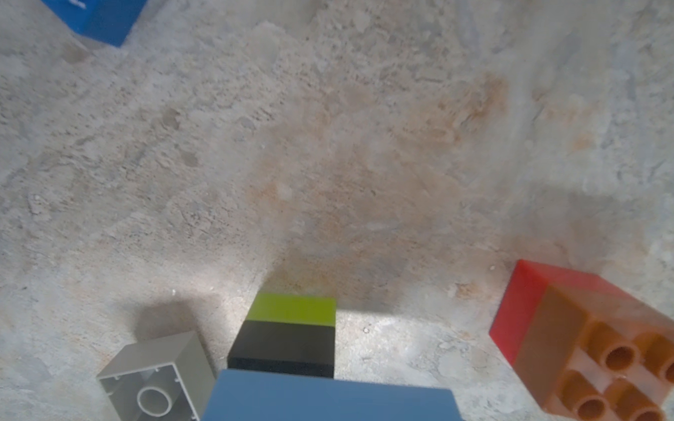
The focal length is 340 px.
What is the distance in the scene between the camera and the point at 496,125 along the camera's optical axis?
0.393 ft

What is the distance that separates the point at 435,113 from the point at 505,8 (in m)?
0.034

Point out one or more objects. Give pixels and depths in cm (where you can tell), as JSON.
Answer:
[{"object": "grey brick", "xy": [157, 383], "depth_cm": 12.4}, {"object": "light blue brick", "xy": [327, 404]}, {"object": "lime green brick", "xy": [294, 307], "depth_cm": 12.6}, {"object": "black brick", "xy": [283, 348]}, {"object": "orange brick", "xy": [603, 358], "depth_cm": 8.9}]

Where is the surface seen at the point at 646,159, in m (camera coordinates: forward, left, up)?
(0.122, -0.106, 0.016)

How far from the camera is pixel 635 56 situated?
11.5 centimetres

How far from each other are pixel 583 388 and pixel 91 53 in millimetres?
182

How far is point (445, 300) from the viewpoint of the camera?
0.134 meters

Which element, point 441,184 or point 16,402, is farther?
point 16,402

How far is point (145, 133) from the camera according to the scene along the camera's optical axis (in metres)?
0.121

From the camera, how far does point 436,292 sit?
13.3cm

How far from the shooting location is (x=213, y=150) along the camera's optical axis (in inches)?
4.81

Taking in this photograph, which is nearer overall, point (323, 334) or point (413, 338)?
point (323, 334)

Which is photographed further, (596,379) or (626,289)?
(626,289)

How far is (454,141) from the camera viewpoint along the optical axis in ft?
0.397

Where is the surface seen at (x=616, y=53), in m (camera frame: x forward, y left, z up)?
(0.115, -0.088, 0.046)

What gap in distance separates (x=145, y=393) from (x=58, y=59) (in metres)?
0.118

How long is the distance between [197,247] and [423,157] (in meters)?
0.091

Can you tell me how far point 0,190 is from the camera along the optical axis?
0.414 feet
